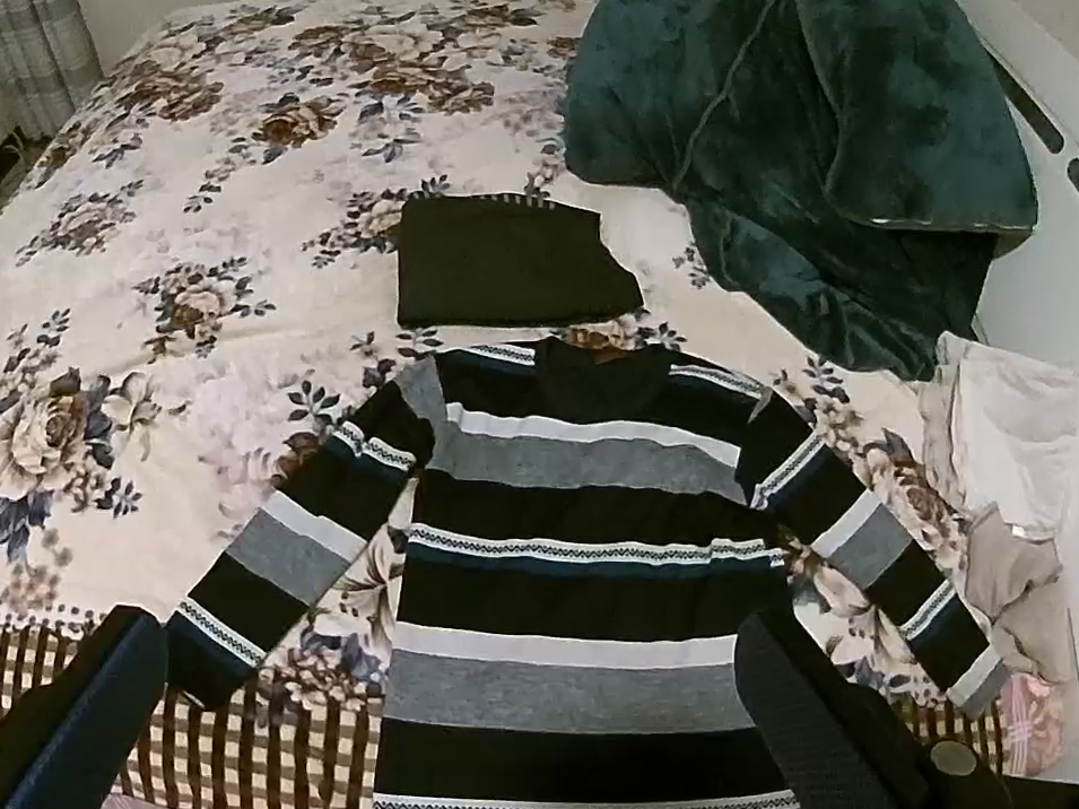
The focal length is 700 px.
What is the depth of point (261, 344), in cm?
94.9
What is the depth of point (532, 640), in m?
0.741
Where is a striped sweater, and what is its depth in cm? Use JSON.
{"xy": [557, 567], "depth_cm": 79.7}
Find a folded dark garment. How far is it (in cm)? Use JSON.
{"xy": [512, 262], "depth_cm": 100.7}
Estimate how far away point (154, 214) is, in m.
1.117
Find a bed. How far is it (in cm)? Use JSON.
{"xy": [128, 228], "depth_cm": 110.1}
